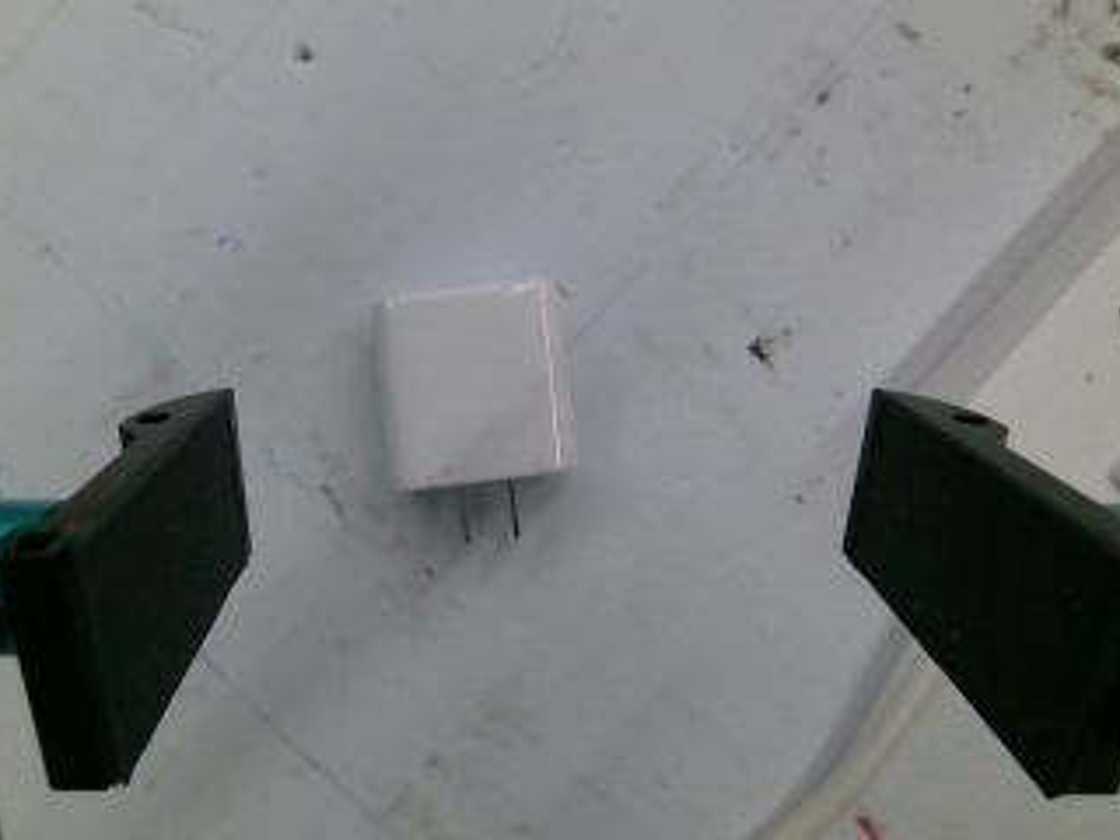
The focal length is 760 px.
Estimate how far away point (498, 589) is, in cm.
21.0
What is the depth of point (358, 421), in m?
0.212
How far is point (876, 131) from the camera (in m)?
0.217
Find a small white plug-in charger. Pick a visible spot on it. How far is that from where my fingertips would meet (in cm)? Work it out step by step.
Where the fingertips would meet: pixel (544, 470), depth ≈ 11.4 cm
Small white plug-in charger: pixel (474, 386), depth ≈ 18.7 cm
Forward = object depth − fingertip depth = 18.7 − 11.4 = 7.3 cm
Right of the fingertips ≈ -1.1 cm
Down from the fingertips ≈ -1.6 cm
Total distance = √(forward² + right² + down²) = √(7.3² + (-1.1)² + (-1.6)²) = 7.6 cm
